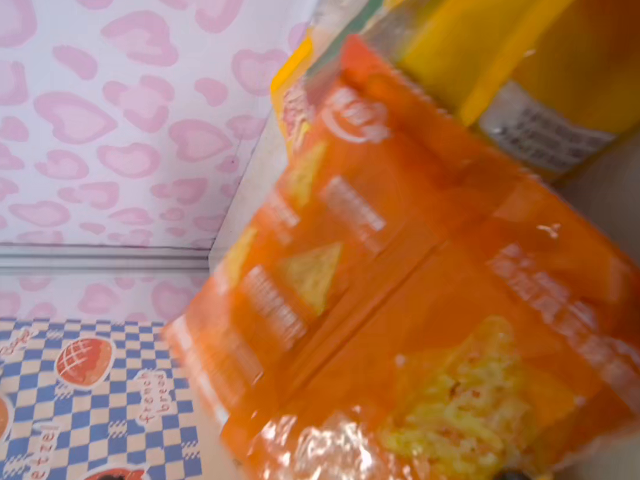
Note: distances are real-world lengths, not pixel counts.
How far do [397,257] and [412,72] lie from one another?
0.057 meters

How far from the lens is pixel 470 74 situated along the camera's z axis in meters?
0.112

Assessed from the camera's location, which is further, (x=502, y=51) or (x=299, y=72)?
(x=299, y=72)

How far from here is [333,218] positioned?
114mm

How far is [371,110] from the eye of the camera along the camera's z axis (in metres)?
0.116

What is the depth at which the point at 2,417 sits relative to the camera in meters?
0.247

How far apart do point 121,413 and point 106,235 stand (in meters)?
0.432

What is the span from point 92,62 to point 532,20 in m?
0.398

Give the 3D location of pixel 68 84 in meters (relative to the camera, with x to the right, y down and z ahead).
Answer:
(-0.248, -0.141, 0.391)

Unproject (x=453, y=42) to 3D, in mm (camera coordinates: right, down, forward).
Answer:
(38, -51, 117)

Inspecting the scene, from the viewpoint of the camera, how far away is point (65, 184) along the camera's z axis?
1.672 ft

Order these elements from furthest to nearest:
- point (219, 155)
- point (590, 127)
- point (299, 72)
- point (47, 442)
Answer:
point (219, 155), point (47, 442), point (299, 72), point (590, 127)

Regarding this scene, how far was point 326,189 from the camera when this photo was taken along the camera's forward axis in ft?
0.383

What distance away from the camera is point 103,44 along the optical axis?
363 millimetres

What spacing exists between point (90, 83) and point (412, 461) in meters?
0.437

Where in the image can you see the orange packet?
(418, 316)

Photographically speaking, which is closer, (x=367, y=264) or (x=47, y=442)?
(x=367, y=264)

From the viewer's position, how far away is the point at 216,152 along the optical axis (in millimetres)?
511
